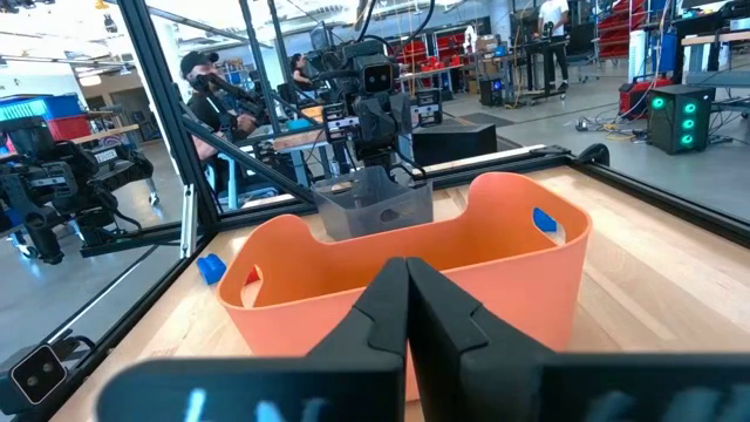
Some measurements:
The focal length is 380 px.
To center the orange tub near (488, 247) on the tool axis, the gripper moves 112 mm to the right and 129 mm down.
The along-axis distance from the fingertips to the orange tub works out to 273 mm.
